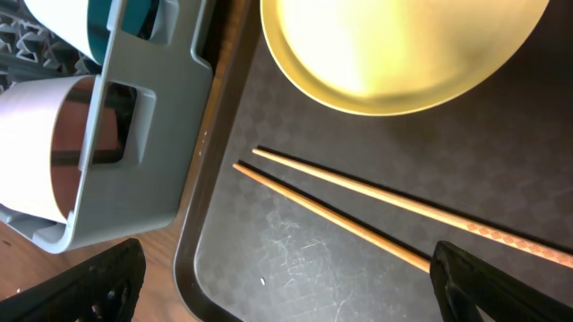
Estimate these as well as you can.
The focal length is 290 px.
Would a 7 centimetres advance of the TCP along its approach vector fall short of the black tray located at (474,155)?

yes

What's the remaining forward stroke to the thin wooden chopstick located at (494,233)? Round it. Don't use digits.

eight centimetres

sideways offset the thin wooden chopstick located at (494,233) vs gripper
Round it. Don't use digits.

fourteen centimetres to the right

